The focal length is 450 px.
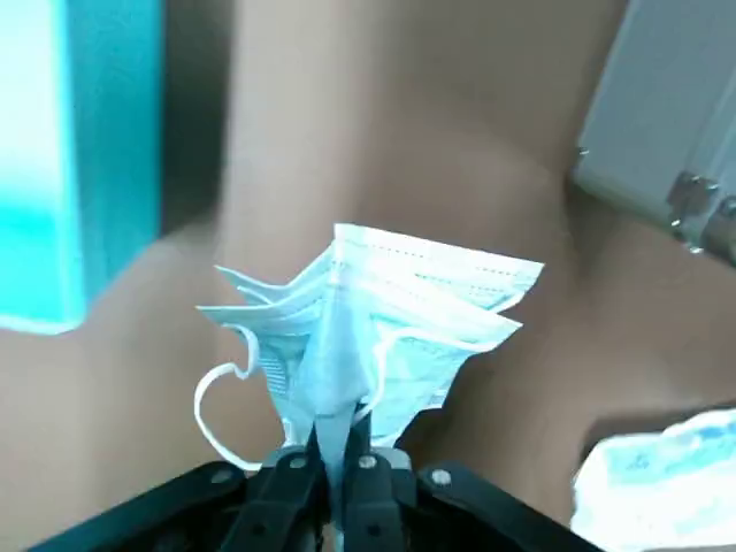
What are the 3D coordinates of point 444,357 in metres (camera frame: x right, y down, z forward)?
(0.029, 0.029, 0.174)

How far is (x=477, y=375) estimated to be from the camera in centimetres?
33.9

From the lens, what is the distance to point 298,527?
0.092 metres

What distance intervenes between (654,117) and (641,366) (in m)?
0.206

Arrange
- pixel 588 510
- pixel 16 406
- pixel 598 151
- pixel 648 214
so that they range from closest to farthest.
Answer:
1. pixel 648 214
2. pixel 598 151
3. pixel 16 406
4. pixel 588 510

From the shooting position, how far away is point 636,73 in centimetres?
21.6

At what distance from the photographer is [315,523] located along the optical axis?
0.110 m

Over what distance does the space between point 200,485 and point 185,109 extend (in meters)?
0.232

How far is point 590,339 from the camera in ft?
1.069

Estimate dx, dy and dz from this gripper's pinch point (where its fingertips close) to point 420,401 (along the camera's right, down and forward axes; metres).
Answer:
(0.029, -0.002, 0.026)

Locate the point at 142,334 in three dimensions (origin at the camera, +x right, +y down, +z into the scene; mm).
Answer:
(-167, 38, 326)

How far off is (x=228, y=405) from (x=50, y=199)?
7.47 inches

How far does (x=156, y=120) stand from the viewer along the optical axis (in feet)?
0.857

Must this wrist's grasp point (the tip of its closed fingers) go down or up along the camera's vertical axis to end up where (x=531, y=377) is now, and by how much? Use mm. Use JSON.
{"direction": "down", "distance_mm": 22}

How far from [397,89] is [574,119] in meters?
0.107

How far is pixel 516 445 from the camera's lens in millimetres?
366

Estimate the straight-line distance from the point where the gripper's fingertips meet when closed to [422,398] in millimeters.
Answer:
40

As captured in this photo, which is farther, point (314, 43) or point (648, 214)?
point (314, 43)

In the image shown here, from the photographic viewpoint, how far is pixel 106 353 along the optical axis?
0.333 metres

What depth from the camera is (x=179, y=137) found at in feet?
0.884

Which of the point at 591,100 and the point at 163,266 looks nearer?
the point at 591,100

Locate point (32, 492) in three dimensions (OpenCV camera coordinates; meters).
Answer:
(-0.297, 0.186, 0.391)

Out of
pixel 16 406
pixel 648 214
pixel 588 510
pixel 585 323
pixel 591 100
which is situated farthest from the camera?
pixel 588 510

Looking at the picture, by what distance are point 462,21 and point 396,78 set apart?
47mm

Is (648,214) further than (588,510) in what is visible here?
No

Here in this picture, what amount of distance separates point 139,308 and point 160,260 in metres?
0.043

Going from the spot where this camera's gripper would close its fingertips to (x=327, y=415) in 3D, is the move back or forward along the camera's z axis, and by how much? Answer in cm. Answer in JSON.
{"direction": "back", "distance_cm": 1.8}
